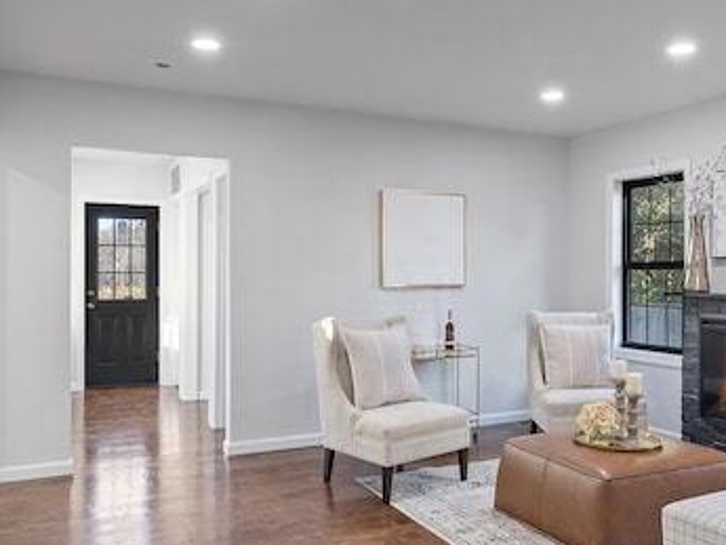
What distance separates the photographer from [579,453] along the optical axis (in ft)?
11.5

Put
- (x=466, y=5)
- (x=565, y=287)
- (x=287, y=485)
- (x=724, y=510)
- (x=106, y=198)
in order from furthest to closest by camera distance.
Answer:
(x=106, y=198) → (x=565, y=287) → (x=287, y=485) → (x=466, y=5) → (x=724, y=510)

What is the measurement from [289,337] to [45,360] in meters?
1.58

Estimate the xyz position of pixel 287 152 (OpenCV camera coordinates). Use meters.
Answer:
(-0.54, -0.87, 5.63)

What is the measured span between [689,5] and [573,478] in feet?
7.37

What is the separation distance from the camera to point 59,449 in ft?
16.3

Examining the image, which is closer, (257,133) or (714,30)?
(714,30)

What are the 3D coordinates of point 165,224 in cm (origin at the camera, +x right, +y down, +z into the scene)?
(-220, -54, 883)

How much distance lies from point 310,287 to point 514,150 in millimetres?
2197

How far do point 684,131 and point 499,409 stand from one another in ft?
8.80

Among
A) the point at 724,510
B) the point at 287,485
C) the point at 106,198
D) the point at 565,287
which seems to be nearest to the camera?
the point at 724,510

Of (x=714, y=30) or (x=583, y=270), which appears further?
(x=583, y=270)

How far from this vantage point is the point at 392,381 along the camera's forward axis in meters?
4.71

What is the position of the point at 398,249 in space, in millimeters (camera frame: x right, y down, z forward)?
(289, -181, 5988)

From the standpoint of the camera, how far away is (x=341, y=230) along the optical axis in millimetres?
5805

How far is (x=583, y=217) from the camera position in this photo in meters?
6.47

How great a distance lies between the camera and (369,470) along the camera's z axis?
493cm

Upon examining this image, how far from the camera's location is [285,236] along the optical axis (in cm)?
561

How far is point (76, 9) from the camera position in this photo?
3.75 m

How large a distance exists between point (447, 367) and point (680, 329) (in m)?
1.85

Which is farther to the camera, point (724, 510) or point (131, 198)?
point (131, 198)

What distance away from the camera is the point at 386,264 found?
5.94m

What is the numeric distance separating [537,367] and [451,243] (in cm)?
133
